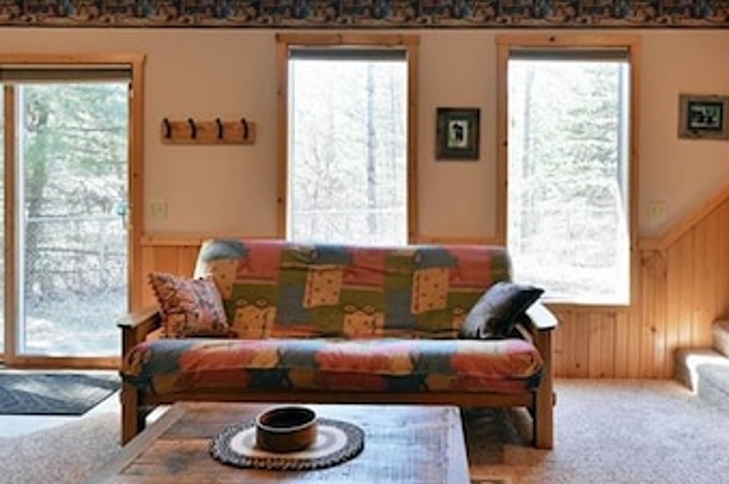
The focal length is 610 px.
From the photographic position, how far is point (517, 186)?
394 centimetres

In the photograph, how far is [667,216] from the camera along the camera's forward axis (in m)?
3.85

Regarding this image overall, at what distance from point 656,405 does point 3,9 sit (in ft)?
15.6

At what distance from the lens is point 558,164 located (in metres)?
3.91

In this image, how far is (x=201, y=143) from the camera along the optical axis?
161 inches

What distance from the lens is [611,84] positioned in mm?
3847

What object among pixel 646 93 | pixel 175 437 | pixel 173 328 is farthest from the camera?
pixel 646 93

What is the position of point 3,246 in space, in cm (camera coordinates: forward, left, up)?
(424, 237, -1)

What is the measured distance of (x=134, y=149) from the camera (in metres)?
4.09

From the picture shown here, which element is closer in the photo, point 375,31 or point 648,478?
point 648,478

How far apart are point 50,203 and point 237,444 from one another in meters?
2.91

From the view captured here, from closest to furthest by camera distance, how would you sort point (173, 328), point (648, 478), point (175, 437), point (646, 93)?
point (175, 437) < point (648, 478) < point (173, 328) < point (646, 93)

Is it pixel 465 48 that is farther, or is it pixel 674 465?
pixel 465 48

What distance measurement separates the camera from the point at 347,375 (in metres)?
2.80

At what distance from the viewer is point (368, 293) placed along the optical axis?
11.6 ft

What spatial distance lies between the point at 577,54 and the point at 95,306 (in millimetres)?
3596

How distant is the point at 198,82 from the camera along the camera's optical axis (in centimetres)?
405

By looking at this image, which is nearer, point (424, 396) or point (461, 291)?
point (424, 396)

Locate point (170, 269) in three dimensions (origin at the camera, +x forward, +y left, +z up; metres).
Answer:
(4.18, 1.26, -0.17)

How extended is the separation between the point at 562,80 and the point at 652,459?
91.2 inches

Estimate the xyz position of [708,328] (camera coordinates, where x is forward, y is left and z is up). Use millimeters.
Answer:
(3887, -2257, -553)

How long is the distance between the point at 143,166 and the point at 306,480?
114 inches

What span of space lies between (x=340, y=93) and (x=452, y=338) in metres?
1.76
